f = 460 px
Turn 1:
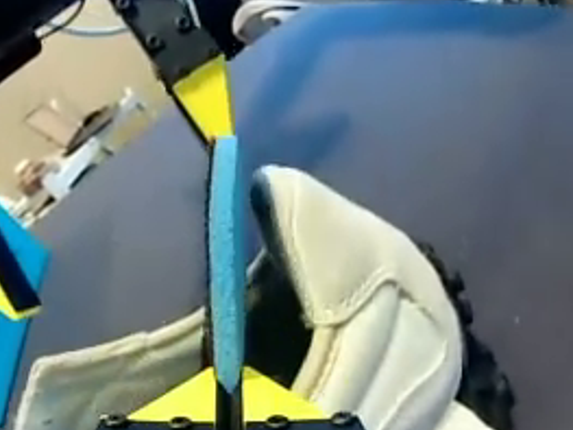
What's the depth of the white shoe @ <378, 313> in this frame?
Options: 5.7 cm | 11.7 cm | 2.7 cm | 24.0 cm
11.7 cm
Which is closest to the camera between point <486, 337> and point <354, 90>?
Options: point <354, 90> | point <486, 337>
point <486, 337>
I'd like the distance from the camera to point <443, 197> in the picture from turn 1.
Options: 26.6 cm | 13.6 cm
26.6 cm
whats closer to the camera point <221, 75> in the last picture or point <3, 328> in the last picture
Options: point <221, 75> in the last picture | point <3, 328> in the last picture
point <221, 75> in the last picture
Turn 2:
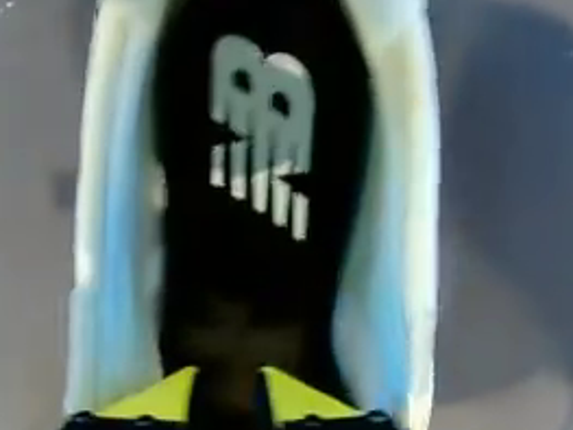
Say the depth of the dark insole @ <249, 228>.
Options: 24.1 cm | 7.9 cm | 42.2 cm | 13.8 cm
13.8 cm
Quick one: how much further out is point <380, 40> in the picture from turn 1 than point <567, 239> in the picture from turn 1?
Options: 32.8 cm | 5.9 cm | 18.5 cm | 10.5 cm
32.8 cm
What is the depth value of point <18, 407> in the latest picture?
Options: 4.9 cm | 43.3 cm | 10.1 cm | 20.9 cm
20.9 cm
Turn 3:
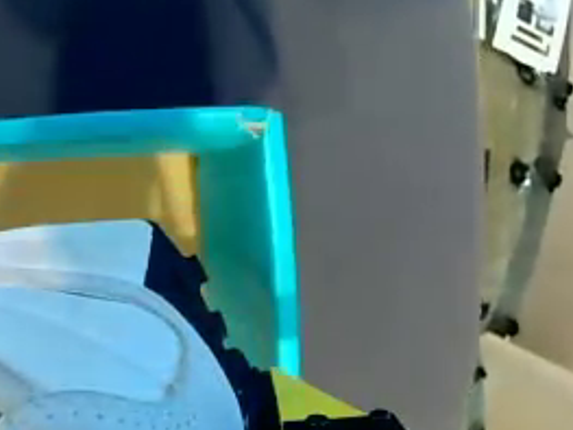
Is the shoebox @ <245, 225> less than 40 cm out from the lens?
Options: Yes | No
Yes
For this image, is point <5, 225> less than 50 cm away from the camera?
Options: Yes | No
Yes
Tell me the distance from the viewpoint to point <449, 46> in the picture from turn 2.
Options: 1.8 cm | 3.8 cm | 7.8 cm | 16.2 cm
16.2 cm
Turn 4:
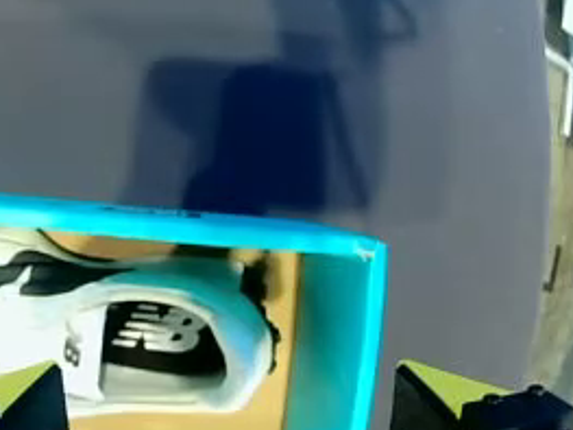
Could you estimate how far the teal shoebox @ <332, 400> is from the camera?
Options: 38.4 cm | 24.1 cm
24.1 cm
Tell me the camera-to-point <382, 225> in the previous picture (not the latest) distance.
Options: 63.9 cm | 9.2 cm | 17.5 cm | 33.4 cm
33.4 cm
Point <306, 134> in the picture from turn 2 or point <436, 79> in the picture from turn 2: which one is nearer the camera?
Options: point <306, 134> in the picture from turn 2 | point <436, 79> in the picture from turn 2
point <306, 134> in the picture from turn 2
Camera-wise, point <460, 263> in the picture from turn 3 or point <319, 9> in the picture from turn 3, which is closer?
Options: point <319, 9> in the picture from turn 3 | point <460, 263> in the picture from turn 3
point <319, 9> in the picture from turn 3
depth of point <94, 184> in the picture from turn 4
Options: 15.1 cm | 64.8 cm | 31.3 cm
31.3 cm
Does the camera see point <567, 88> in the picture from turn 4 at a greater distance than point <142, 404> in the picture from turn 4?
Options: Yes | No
Yes
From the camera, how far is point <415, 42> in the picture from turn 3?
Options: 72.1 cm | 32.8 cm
32.8 cm
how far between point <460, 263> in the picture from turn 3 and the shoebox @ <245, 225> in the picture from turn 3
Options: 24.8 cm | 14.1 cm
24.8 cm
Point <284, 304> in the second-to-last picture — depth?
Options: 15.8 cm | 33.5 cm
15.8 cm
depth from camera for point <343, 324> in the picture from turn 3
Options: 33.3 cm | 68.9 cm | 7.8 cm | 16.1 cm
33.3 cm
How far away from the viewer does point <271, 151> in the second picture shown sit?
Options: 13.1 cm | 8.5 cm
13.1 cm
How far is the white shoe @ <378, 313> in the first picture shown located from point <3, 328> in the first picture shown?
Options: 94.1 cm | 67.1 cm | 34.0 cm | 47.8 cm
47.8 cm
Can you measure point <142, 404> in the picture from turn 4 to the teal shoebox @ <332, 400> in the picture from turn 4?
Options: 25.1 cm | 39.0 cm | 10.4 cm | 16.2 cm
10.4 cm
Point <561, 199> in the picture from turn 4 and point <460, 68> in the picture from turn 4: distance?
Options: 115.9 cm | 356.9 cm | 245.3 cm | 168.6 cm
115.9 cm
